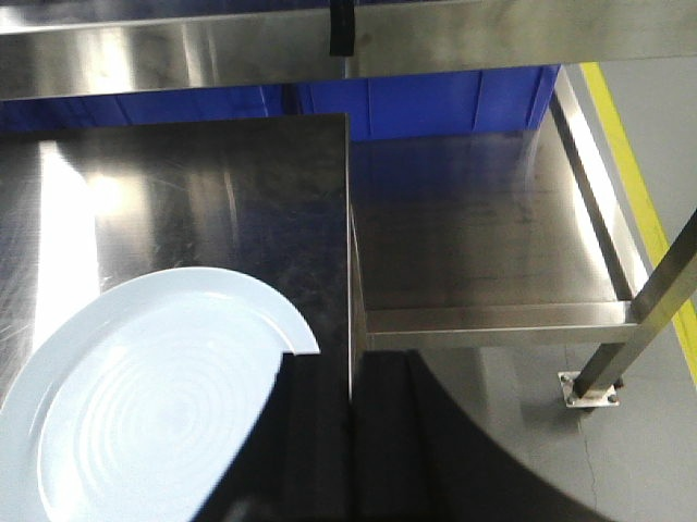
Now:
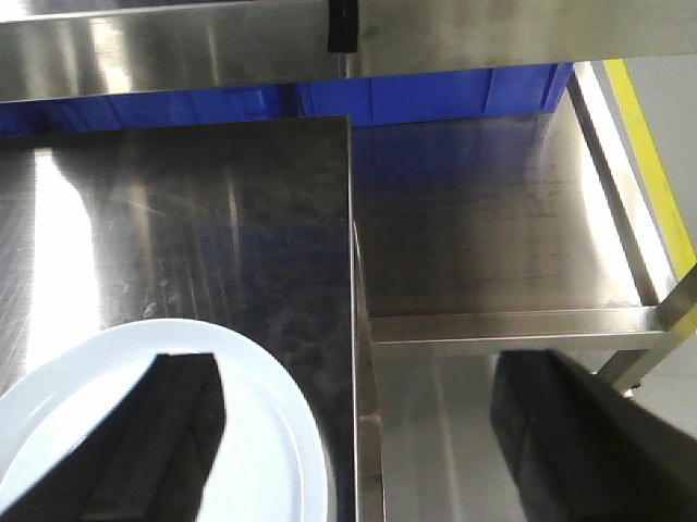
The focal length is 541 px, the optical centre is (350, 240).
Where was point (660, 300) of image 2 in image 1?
[634, 295]
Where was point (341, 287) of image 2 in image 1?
[339, 248]
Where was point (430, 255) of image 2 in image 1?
[423, 256]
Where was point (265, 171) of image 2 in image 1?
[275, 157]
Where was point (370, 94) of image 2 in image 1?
[368, 110]
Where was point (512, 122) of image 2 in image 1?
[499, 137]
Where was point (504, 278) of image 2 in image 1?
[491, 277]
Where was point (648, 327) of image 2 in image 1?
[624, 320]
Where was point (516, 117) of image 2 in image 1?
[503, 133]
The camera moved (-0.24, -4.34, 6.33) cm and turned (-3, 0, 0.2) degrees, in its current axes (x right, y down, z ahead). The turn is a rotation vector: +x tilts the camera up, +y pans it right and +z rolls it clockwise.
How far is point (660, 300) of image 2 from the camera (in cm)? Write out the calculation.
In image 1: (634, 295)
Lens distortion: small
With the camera's turn undone = (634, 295) rotated by (3, 0, -0.2) degrees = (633, 266)
Disparity in y = 266 − 300 = -34 px
Pixels from centre = 266 − 240 = 26 px
Depth = (focal length × move down − pixels from centre × move ahead) / disparity = (541 × (-4.34) − 26 × 6.33) / (-34) = (-2347.94 − 164.58) / (-34) = -2512.52 / (-34) = 73.9 cm
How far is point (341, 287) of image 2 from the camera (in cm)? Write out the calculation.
In image 1: (339, 248)
Lens distortion: small
With the camera's turn undone = (339, 248) rotated by (3, 0, -0.2) degrees = (339, 220)
Disparity in y = 220 − 287 = -67 px
Pixels from centre = 220 − 240 = -20 px
Depth = (focal length × move down − pixels from centre × move ahead) / disparity = (541 × (-4.34) − (-20) × 6.33) / (-67) = (-2347.94 − (-126.6)) / (-67) = -2221.34 / (-67) = 33.2 cm
